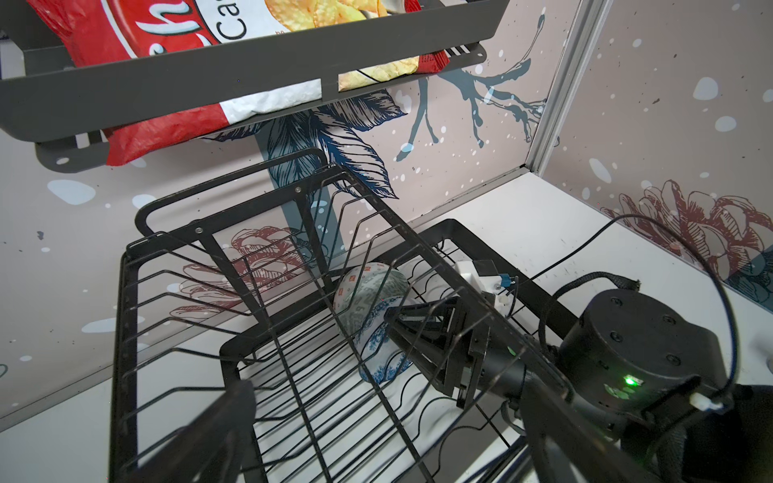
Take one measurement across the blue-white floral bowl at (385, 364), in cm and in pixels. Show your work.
True span: about 10.7 cm
Opposite edges: (376, 304), (387, 381)
Apparent span = sqrt((387 - 376)^2 + (381 - 304)^2) = 78 px
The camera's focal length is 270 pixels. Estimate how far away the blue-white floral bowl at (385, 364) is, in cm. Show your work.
Distance from the camera = focal length * true span / apparent span = 270 * 10.7 / 78 = 37.0 cm
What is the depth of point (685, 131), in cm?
48.4
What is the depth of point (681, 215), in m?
0.533
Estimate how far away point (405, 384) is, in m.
0.357
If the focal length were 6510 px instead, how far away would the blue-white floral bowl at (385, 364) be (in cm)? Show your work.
Distance from the camera = focal length * true span / apparent span = 6510 * 10.7 / 78 = 893.0 cm
